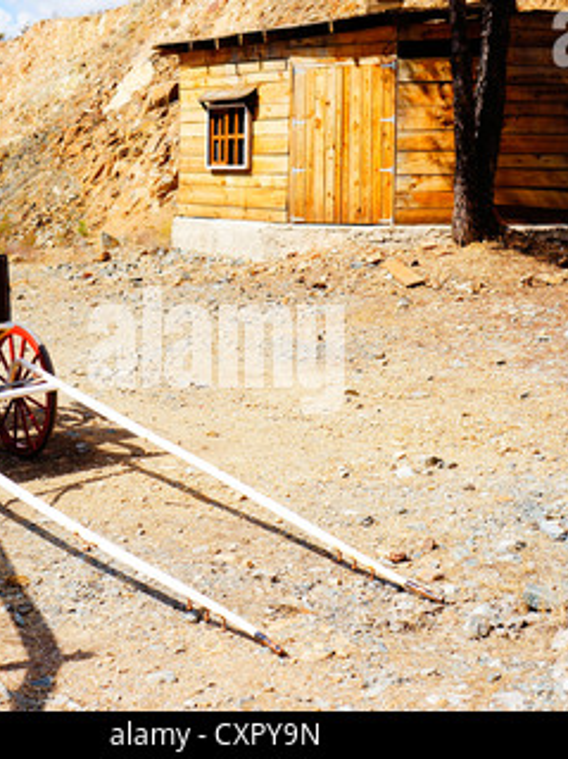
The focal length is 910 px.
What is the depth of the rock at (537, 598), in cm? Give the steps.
Edges: (521, 598), (554, 598)
True span ~ 16.2 cm
Span in pixels = 554 - 521 = 33 px
Depth = focal length * true span / span in pixels = 910 * 16.2 / 33 = 446.7 cm
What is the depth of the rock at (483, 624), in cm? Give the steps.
Edges: (481, 604), (481, 639)
True span ~ 16.5 cm
Span in pixels = 639 - 604 = 35 px
Depth = focal length * true span / span in pixels = 910 * 16.5 / 35 = 429.0 cm
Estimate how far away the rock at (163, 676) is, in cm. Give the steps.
Edges: (146, 677), (177, 678)
True span ~ 13.1 cm
Span in pixels = sqrt((177 - 146)**2 + (678 - 677)**2) = 31 px
Depth = focal length * true span / span in pixels = 910 * 13.1 / 31 = 384.5 cm
